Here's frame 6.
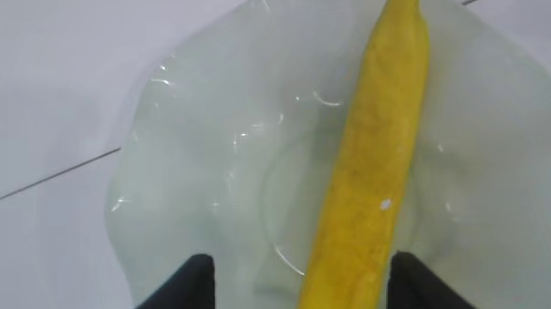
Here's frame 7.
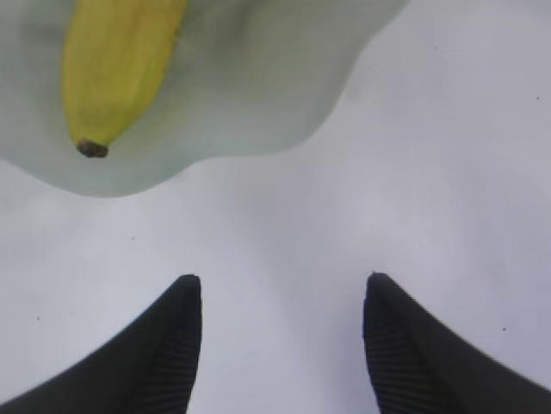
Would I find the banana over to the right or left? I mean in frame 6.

Right

